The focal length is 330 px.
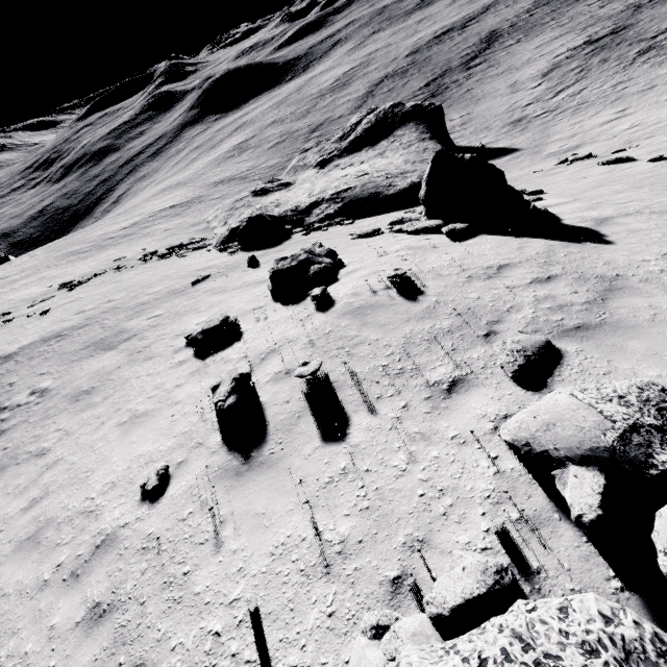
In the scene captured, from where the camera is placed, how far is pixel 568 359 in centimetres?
495

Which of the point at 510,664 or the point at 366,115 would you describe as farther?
the point at 366,115

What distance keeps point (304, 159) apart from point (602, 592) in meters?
44.4

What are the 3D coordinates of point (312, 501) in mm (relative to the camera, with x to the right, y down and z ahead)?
(-271, 2135, 4230)

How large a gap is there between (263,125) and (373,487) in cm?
8992

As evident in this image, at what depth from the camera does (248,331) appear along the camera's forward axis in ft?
29.7

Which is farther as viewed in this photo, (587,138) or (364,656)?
(587,138)

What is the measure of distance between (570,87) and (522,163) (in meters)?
20.4

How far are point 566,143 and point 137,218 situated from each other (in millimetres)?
50930

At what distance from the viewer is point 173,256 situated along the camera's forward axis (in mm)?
26688

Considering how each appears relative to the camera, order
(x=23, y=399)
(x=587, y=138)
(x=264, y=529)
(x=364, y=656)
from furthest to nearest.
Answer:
1. (x=587, y=138)
2. (x=23, y=399)
3. (x=264, y=529)
4. (x=364, y=656)

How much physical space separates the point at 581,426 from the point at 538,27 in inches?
2812

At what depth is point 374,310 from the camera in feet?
24.5

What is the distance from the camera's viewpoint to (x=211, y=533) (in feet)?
14.4

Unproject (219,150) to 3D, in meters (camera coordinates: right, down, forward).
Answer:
(-26.58, -42.61, 77.69)

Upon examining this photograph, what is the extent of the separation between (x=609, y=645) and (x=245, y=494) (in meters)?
4.01

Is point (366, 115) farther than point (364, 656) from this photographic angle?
Yes

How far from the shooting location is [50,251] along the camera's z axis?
45844mm

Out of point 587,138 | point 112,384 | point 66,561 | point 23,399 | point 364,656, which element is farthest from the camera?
point 587,138

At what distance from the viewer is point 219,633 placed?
3326mm

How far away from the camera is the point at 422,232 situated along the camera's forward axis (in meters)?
12.6

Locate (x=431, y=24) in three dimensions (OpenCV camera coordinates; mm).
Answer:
(22905, -71867, 77562)

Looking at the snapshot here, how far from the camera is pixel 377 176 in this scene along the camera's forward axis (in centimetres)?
2481
